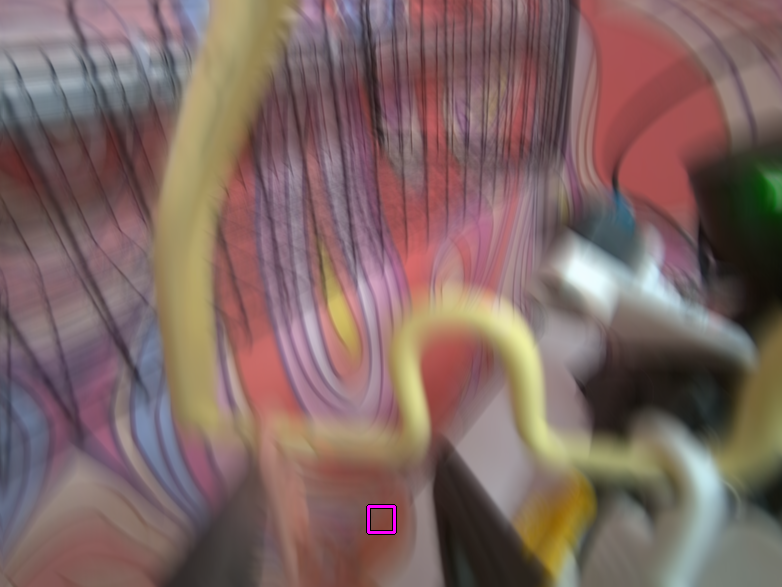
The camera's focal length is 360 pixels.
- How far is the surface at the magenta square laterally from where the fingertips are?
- right 0.9cm
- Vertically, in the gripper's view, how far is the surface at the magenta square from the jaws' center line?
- down 1.6cm
